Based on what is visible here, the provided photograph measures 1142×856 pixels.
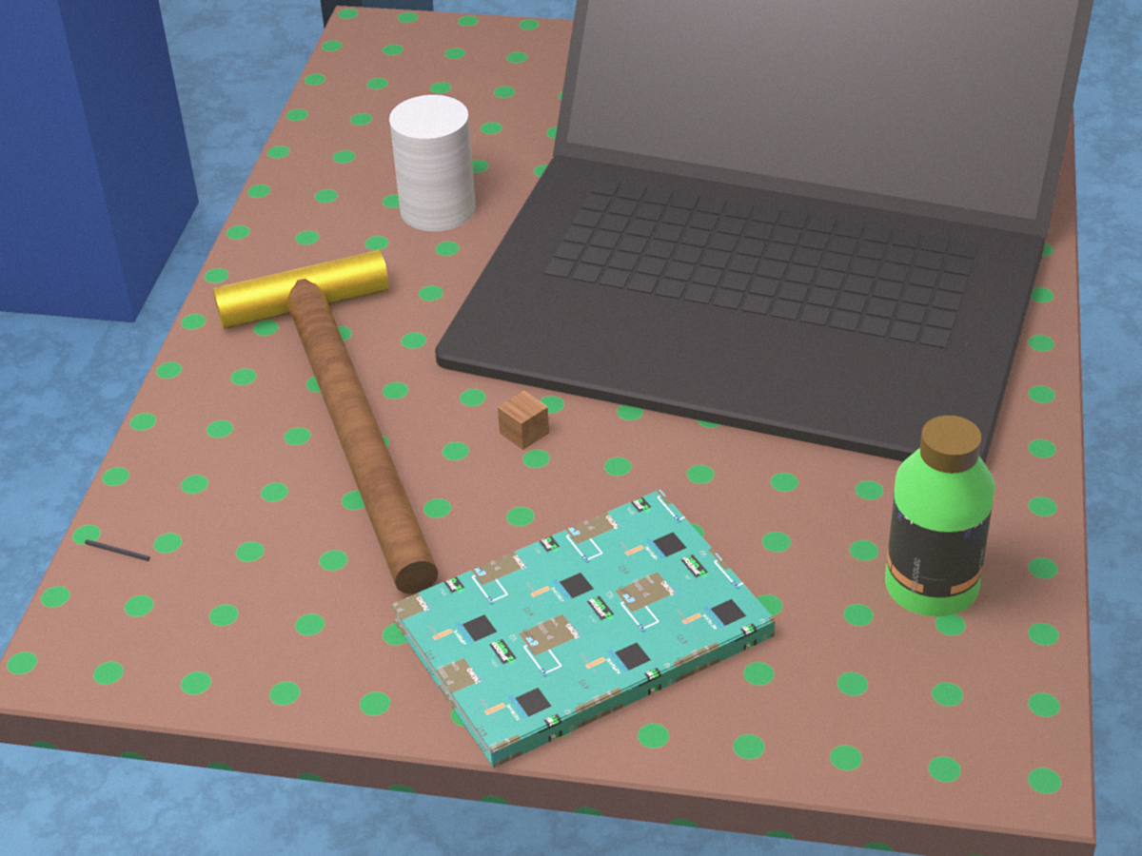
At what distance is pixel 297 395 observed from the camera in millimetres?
1198

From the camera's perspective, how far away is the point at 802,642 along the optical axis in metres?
1.03

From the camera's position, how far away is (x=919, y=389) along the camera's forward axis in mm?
1163

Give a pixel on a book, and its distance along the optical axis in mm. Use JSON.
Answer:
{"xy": [580, 625], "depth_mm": 1030}

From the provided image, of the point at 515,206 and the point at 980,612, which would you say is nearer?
the point at 980,612

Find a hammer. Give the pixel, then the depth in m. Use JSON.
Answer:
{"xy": [343, 393], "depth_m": 1.159}

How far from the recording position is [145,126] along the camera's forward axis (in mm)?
2322

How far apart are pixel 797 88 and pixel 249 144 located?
4.786 feet

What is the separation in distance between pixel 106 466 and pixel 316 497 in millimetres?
133

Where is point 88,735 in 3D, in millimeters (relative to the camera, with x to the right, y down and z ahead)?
(-255, 162, 1019)

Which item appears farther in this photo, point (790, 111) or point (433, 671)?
point (790, 111)

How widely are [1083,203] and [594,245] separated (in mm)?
1355

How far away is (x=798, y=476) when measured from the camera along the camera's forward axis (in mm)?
1129

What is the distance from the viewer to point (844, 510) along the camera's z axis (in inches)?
43.56

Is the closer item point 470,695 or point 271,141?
point 470,695

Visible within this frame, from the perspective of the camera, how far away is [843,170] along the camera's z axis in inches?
51.35

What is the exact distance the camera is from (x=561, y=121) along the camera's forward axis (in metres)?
1.36

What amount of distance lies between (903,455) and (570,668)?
9.98 inches

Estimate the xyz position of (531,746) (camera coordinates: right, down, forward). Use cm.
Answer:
(-2.0, 16.2, 98.3)
